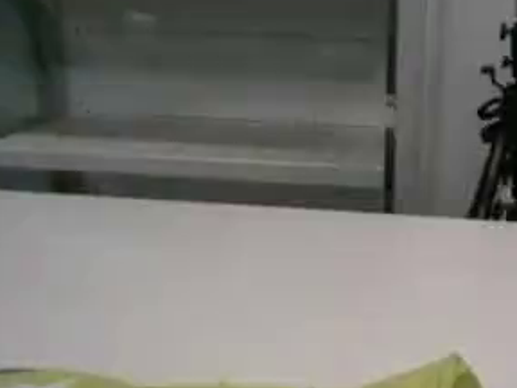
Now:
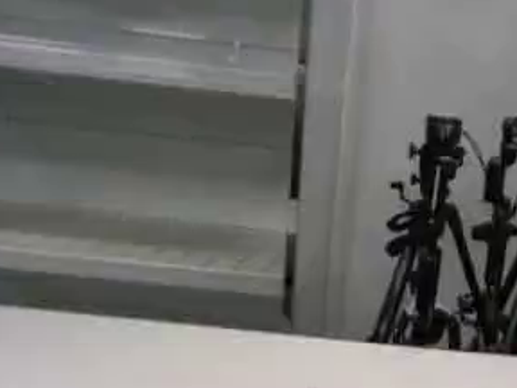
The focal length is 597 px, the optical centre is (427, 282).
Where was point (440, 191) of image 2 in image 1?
out of view
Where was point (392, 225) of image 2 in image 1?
[482, 113]
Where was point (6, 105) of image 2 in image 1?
[102, 16]
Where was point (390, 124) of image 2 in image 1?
[475, 7]
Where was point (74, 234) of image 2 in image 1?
[180, 139]
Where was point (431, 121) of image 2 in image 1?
out of view
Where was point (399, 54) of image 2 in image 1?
out of view
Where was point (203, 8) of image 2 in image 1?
out of view
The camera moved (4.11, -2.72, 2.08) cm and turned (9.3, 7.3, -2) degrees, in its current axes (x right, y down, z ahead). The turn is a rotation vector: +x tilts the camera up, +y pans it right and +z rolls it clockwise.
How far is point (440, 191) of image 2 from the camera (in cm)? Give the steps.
In image 1: out of view, so can't triangulate
Depth ≈ 109.3 cm
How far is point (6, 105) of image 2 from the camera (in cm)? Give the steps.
In image 1: (102, 16)
Lens distortion: too large to triangulate
Depth ≈ 139.1 cm
